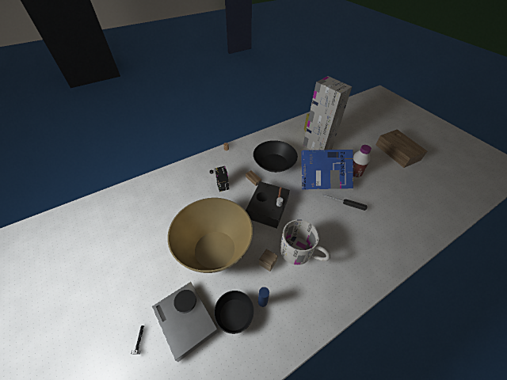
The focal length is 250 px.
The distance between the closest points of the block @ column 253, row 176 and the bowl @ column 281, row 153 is 1.1 inches.
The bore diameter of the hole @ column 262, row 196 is 1.4 inches.
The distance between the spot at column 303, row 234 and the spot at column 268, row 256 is 4.8 inches.
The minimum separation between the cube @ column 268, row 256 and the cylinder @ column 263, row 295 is 2.6 inches.
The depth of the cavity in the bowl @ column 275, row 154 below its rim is 1.5 inches.
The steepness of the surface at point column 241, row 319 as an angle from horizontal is 0°.
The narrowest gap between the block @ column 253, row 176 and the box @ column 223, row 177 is 2.7 inches.
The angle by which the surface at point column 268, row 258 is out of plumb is 89°.
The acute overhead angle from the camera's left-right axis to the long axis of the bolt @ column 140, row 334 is 90°.
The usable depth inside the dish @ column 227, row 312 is 1.2 inches.
